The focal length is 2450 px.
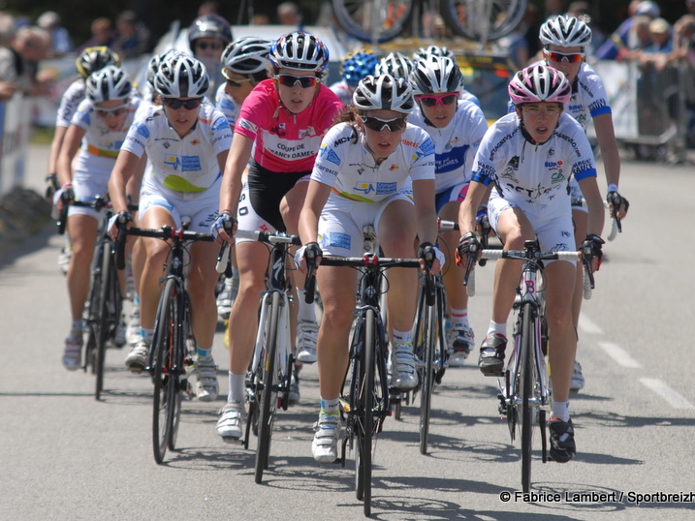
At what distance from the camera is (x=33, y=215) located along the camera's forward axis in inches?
1362

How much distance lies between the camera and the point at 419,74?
50.8 ft

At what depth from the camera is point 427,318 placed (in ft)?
49.2

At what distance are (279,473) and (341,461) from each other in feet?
2.06

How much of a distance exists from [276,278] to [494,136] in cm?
146

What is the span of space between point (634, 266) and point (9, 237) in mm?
8514

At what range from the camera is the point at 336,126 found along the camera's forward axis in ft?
42.3

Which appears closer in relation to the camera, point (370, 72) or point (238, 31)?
point (370, 72)

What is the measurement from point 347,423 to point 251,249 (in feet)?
6.28

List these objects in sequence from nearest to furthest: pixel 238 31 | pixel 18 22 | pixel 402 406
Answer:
pixel 402 406 → pixel 238 31 → pixel 18 22

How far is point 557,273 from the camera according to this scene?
13001 mm

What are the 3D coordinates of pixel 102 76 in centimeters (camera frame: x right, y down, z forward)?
(-177, -134, 1775)

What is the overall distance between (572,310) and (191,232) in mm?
2439

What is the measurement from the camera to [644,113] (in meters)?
47.2

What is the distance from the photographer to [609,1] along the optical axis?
221ft

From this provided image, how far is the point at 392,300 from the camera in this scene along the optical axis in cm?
1326

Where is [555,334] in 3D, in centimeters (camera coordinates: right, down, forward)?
(111, 39, 1300)

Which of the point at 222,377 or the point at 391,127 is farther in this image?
the point at 222,377

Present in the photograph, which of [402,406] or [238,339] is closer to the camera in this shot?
[238,339]

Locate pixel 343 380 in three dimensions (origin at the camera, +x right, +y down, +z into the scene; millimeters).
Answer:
(-20, 622, 12743)

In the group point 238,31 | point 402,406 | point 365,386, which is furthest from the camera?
point 238,31

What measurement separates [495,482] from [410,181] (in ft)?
6.05

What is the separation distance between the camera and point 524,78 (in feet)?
43.6
